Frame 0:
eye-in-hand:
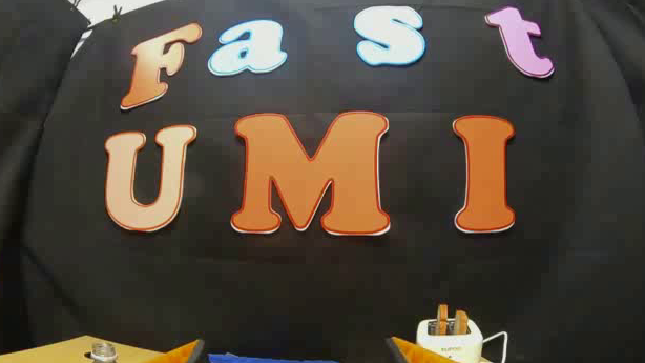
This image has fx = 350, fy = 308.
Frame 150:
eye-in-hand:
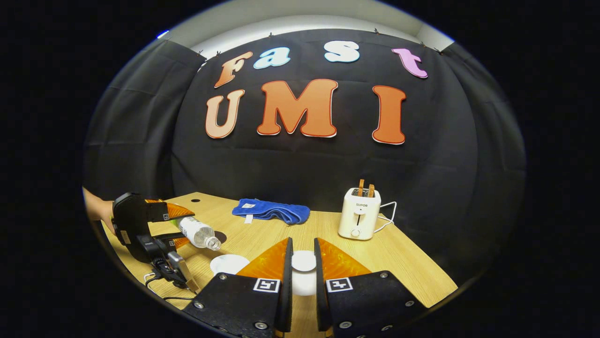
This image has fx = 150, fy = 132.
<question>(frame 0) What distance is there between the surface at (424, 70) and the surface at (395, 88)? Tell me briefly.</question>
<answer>About 10 centimetres, straight-line.</answer>
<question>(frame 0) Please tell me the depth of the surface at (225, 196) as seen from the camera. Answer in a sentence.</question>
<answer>It's 77 centimetres away.</answer>
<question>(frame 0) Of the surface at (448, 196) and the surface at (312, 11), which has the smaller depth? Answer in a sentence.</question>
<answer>Pretty sure it's the surface at (448, 196).</answer>
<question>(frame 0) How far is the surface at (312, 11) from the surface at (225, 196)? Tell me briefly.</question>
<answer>Somewhere around 66 centimetres.</answer>
